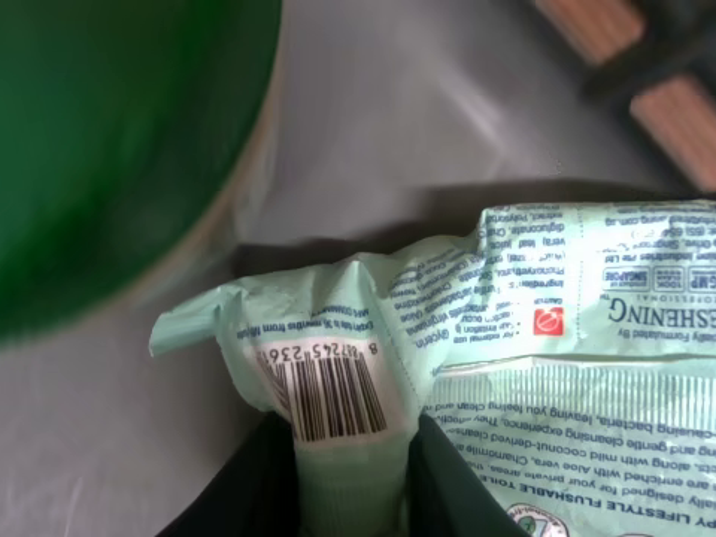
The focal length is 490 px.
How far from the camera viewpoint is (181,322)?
0.281ft

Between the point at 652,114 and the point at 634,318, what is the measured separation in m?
0.042

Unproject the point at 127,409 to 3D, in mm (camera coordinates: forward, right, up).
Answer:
(98, -47, -29)

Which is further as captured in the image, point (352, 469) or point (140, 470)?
point (140, 470)

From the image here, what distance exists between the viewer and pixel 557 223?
0.287 feet

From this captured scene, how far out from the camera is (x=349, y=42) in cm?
10.1

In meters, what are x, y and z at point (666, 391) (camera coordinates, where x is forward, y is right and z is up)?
(0.084, 0.053, -0.021)

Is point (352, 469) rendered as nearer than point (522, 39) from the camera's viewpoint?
Yes

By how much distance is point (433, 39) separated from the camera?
102mm

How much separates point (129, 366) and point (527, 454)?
0.078 metres

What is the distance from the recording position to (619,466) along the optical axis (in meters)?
0.084

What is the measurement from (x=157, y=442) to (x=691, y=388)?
0.333ft

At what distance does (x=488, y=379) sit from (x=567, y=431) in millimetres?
16

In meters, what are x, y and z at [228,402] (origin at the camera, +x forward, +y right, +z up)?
(0.101, -0.027, -0.028)

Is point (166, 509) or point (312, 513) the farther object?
point (166, 509)

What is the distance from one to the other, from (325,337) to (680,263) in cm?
6.4

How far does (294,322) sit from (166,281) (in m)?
0.033

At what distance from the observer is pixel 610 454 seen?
8.4 cm

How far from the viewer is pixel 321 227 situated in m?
0.102

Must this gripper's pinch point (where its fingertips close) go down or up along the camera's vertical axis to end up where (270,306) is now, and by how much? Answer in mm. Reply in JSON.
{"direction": "up", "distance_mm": 28}

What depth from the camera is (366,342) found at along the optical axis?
8.1cm

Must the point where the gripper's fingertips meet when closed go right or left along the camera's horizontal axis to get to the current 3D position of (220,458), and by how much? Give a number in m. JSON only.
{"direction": "left", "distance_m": 0.026}

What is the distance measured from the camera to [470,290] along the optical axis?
8.3 cm

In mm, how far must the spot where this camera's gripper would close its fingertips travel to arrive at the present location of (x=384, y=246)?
40

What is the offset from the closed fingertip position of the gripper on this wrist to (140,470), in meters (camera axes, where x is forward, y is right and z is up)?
(0.005, -0.043, -0.008)
